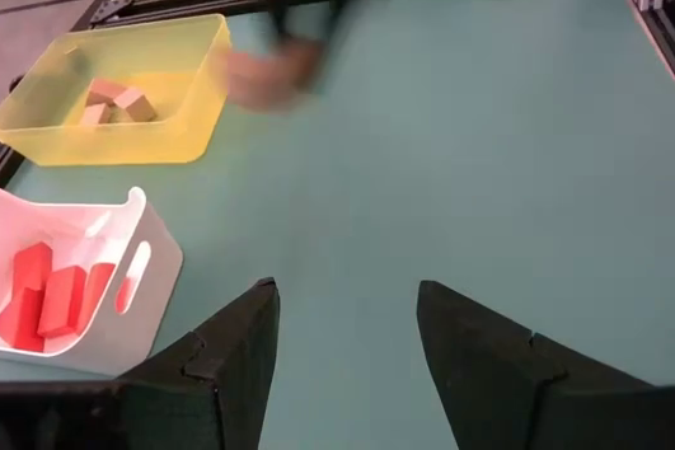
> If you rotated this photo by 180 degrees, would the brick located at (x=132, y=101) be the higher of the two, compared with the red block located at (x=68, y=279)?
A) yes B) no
B
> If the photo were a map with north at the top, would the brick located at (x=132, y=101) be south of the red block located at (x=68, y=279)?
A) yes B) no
B
